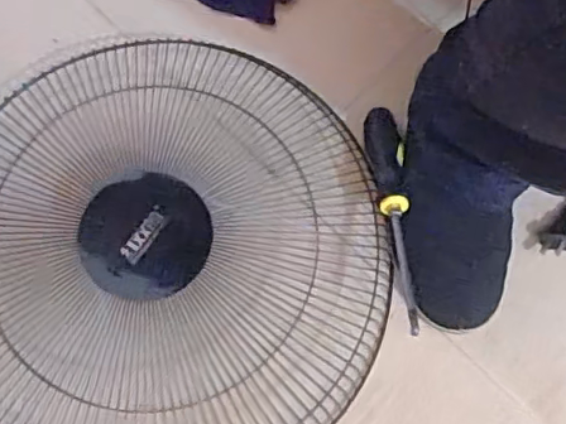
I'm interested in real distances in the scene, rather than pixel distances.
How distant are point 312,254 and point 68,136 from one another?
0.227 meters

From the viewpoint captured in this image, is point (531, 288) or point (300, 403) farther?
point (531, 288)

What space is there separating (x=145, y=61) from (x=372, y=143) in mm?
213

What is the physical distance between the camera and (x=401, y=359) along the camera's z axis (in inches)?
23.73

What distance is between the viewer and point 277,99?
620 mm

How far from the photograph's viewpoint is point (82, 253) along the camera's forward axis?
0.555m

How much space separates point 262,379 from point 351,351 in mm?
75

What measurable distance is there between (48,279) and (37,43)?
0.915 feet

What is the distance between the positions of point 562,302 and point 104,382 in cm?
38.4

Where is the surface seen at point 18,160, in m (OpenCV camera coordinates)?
(-0.226, -0.044, 0.595)

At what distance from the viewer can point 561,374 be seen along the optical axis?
1.984 feet

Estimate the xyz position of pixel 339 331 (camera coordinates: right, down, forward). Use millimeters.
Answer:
(44, 94, 565)

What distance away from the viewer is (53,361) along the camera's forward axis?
53.7cm

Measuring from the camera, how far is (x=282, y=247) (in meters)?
0.576

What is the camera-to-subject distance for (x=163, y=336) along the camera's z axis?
1.795 ft

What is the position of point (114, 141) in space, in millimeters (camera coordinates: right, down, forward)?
(-141, -59, 588)

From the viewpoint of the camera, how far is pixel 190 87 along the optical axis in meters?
0.619

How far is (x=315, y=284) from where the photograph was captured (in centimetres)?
57.3

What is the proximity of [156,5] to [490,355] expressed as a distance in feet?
1.629

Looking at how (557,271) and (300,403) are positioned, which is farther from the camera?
(557,271)
